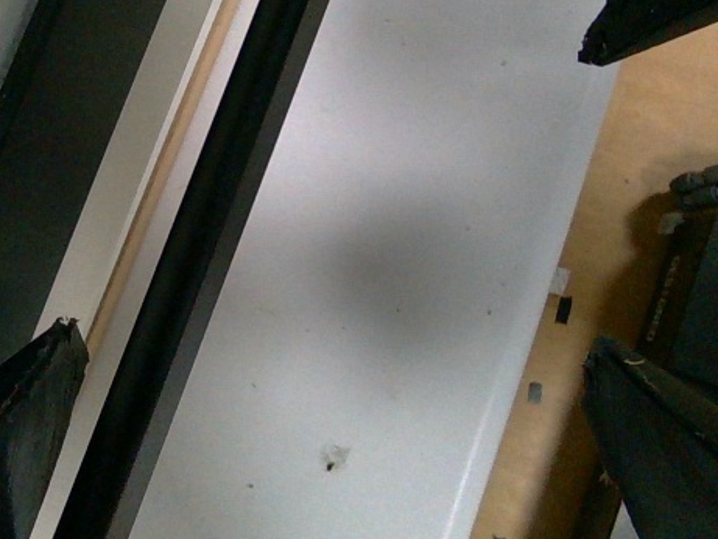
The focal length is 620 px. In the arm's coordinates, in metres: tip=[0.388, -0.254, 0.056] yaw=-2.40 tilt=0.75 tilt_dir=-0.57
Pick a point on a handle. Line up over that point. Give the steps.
Handle: at (239, 161)
Going straight down, the gripper lands at: (373, 328)
Gap right in the image: about -0.010 m
Gap up in the image: about 0.024 m
Image right, in the arm's axes = (cos(yaw), sin(yaw)) = (cos(-2.40), sin(-2.40)) = (-0.737, -0.675)
Image up, in the arm's axes = (-sin(yaw), cos(yaw)) = (0.675, -0.737)
Move = gap right * image right + gap up * image up = -0.010 * (-0.737, -0.675) + 0.024 * (0.675, -0.737) = (0.024, -0.011) m
Goal = tip + move = (0.388, -0.254) + (0.024, -0.011) = (0.412, -0.265) m
Length of the move = sqrt(0.024^2 + (-0.011)^2) = 0.026 m
Lined up before moving (within 0.02 m)? 0.026 >= 0.02, so no
